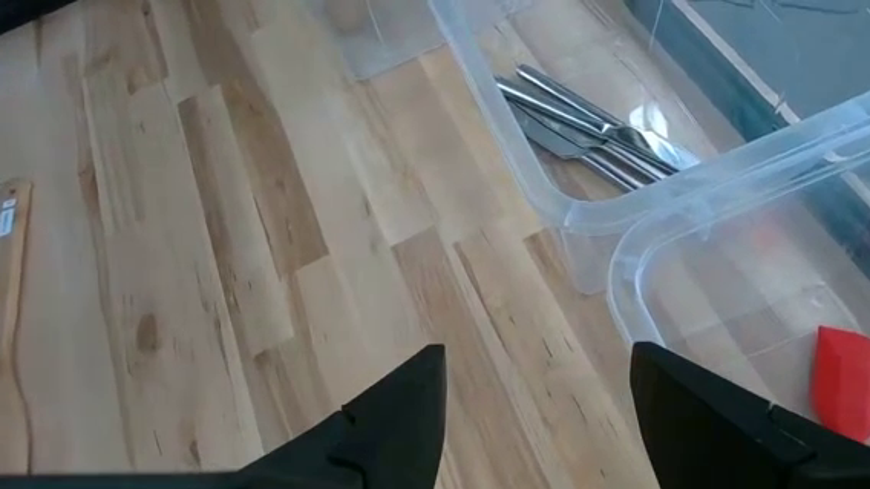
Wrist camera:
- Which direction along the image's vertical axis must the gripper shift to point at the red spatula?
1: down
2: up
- 1
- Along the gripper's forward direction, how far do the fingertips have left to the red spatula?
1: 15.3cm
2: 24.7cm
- 1
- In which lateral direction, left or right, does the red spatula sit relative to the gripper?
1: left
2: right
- 2
